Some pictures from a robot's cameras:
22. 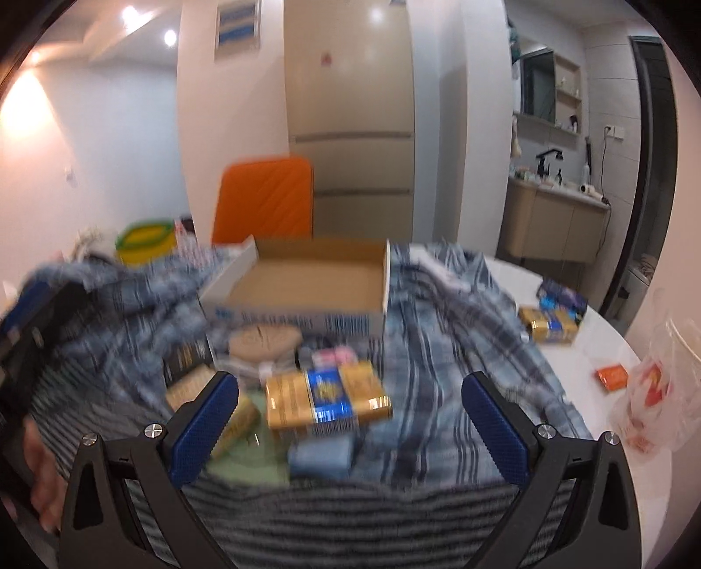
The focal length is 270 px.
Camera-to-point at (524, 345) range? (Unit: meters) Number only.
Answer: 0.242
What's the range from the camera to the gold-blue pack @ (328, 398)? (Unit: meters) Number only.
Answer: 0.181
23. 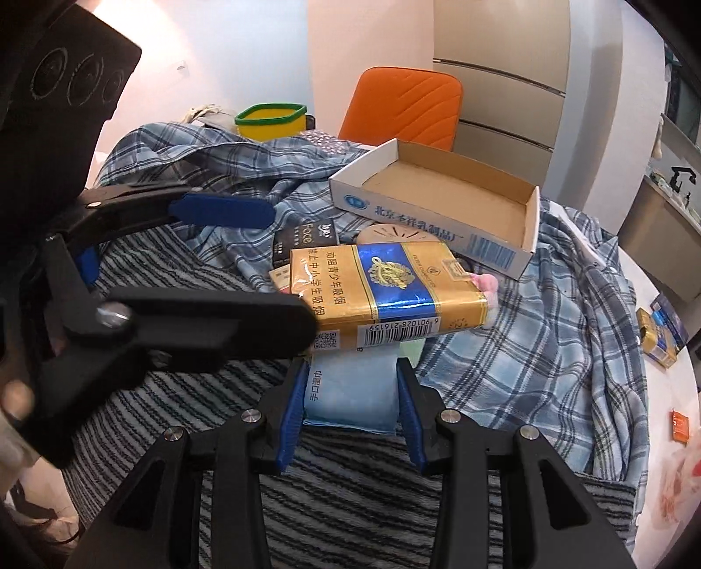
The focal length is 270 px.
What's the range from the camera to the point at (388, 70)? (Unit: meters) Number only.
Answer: 0.554
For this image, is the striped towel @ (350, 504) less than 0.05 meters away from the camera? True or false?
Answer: false
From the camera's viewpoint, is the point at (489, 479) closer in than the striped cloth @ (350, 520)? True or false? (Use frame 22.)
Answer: false
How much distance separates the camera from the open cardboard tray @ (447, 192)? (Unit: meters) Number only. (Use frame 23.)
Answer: 0.348
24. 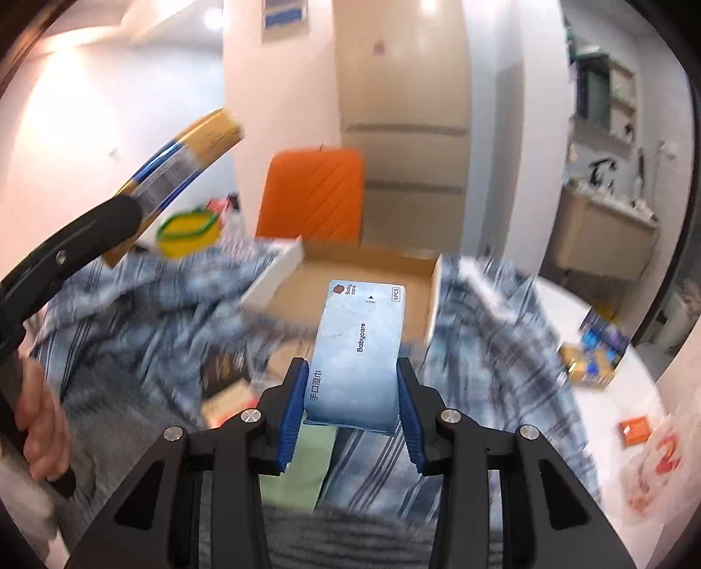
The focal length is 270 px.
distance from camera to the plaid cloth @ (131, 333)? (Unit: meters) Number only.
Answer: 0.288
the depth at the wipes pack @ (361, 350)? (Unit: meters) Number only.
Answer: 0.116
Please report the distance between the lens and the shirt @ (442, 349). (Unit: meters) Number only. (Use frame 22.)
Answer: 0.282
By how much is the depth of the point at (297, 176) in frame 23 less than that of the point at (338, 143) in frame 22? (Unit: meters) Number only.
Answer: 0.626
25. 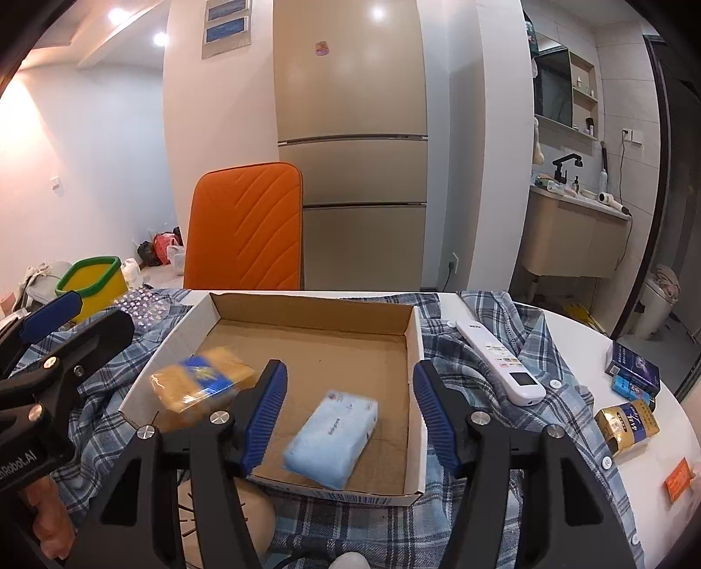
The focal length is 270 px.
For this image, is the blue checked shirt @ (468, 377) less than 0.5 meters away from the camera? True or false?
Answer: true
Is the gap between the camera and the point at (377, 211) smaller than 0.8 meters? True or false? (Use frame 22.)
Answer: false
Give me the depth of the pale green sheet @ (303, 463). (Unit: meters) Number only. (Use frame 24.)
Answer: 0.192
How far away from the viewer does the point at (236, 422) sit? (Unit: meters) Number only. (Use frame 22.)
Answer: 0.179
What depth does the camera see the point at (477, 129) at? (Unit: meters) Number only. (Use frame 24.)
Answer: 1.212
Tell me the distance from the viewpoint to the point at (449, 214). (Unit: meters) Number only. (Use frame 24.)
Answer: 1.060
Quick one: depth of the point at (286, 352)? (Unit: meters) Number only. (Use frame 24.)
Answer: 0.292
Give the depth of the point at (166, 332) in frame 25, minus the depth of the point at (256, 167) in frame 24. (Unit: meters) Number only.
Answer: -1.336
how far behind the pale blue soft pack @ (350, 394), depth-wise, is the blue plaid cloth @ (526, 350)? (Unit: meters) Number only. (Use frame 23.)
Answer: 0.084
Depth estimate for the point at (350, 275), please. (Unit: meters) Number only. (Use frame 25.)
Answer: 1.088
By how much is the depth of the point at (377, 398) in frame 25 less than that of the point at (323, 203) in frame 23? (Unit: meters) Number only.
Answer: 0.122
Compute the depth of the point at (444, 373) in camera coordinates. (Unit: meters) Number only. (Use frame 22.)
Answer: 0.254
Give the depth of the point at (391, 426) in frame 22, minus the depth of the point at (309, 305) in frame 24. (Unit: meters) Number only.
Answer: -0.174
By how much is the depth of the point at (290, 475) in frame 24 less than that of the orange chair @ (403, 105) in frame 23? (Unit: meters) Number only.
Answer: 0.394
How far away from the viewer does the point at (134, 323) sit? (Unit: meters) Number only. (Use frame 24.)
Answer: 0.302
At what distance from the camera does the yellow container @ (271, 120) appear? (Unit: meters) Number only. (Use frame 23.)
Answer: 0.408
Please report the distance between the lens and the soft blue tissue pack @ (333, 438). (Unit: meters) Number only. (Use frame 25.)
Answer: 0.156
